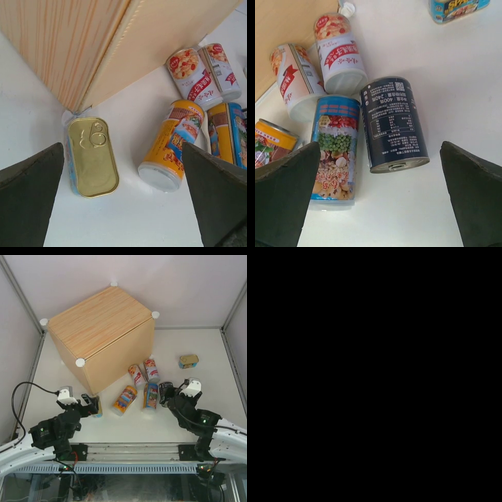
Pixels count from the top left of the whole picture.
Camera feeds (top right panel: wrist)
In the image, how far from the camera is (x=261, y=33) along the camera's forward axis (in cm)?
31.0

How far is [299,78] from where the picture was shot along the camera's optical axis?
0.296m

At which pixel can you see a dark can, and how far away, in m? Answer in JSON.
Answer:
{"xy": [393, 124], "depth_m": 0.227}

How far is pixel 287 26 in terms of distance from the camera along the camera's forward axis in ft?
1.081

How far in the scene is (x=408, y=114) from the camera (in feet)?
0.772

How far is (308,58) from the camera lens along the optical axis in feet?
1.096

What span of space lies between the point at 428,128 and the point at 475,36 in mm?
168

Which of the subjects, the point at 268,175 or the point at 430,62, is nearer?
the point at 268,175

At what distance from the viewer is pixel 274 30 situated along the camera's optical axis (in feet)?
1.050

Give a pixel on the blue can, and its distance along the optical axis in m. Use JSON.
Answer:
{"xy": [335, 149], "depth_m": 0.250}

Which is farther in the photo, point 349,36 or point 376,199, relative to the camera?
point 349,36

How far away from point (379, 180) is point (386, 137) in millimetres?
88

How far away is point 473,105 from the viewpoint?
0.922 feet

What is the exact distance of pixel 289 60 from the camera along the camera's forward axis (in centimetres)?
31.0

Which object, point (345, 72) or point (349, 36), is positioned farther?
point (349, 36)

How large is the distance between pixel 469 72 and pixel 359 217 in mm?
263

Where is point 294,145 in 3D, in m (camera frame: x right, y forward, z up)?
(-0.128, 0.309, -0.034)

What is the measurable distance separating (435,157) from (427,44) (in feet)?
0.613

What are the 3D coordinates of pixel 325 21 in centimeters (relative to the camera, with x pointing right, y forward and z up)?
(-8.2, 31.4, 16.0)
